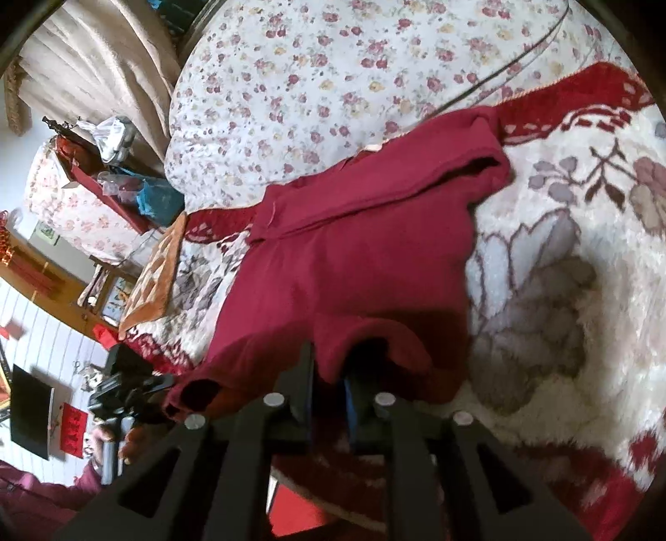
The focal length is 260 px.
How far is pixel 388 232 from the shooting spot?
0.749 feet

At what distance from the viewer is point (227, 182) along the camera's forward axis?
2.232 ft

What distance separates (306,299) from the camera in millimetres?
252

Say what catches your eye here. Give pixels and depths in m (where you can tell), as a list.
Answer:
- small dark-red knit garment [354,258]: 0.246 m
- bed [333,63]
- shaggy cream-and-red fleece blanket [562,271]

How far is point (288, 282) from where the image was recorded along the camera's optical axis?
0.957ft

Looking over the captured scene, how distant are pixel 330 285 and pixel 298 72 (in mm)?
462

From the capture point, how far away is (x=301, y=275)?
28.3cm

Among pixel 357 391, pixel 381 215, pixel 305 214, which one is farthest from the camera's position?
pixel 305 214

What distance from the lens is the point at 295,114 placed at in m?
0.450

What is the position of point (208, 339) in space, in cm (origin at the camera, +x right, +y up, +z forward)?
(-19.6, -9.6, 40.4)

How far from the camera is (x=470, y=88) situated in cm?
25.3

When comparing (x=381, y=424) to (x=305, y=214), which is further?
(x=305, y=214)

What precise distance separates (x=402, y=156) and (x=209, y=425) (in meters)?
0.304

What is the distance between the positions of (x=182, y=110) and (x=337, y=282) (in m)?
0.796

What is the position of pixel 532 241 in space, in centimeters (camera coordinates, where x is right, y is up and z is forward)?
(15.6, 3.1, 13.8)

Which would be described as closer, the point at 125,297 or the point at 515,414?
the point at 515,414

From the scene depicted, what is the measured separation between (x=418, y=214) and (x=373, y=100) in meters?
0.297

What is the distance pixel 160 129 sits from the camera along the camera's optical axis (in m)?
0.761
